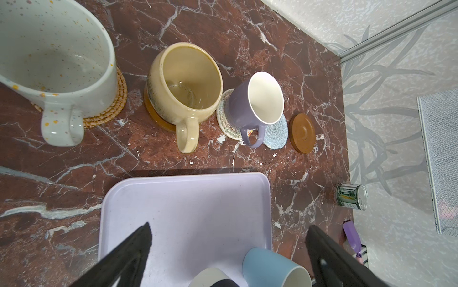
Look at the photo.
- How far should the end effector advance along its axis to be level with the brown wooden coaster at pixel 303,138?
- 36.1 cm or so.
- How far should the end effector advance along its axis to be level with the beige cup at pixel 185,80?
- 22.8 cm or so.
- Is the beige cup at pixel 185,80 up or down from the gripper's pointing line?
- For pointing at the beige cup at pixel 185,80, the required vertical shift in the end effector's frame is up.
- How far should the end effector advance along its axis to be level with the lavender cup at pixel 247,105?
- 20.0 cm or so.
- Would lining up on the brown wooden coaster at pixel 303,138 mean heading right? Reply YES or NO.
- YES.
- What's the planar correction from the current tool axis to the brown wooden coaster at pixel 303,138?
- Move 21.9 cm right and 11.1 cm down.
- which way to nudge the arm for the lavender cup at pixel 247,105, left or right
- I'm going with right.
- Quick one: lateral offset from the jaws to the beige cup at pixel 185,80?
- 7.3 cm left, more or less.
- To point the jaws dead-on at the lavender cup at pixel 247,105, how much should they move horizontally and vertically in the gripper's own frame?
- Move the gripper 3.2 cm right and 2.1 cm up.
